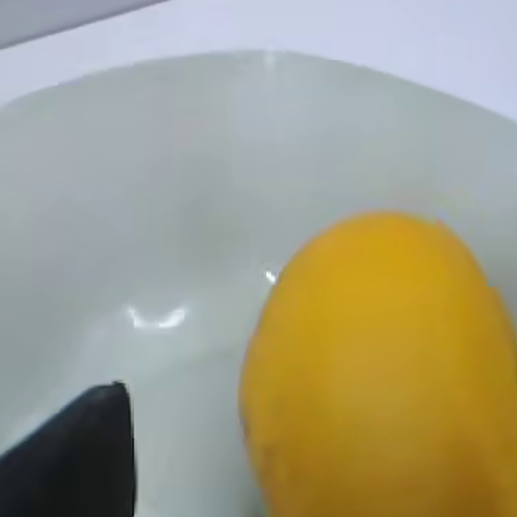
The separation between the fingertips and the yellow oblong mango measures 3.0 centimetres.
